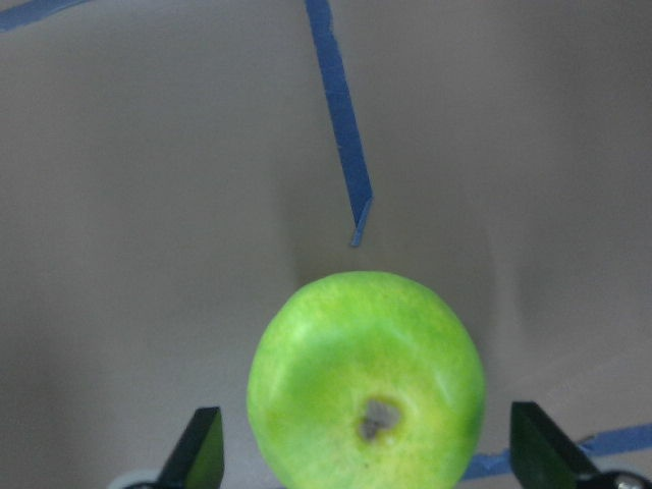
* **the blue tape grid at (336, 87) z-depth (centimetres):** 19.8
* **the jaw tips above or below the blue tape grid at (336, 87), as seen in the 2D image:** below
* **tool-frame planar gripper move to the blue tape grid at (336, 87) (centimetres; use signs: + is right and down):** (-0.8, -11.9)
